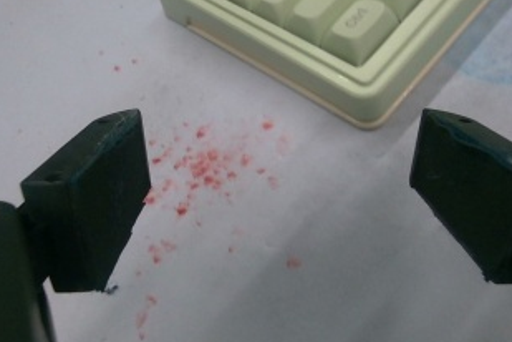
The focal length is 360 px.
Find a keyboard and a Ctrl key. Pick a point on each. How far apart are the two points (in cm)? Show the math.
Keyboard: at (343, 22), depth ≈ 12.5 cm
Ctrl key: at (368, 22), depth ≈ 12.1 cm
Offset across the image ≈ 0.8 cm
Depth offset = 12.5 − 12.1 = 0.4 cm
Distance = √(offset across the image² + depth offset²) = √(0.8² + 0.4²) = 0.9 cm
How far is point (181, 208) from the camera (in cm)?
14.9
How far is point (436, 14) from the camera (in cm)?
12.4
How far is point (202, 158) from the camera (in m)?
0.16
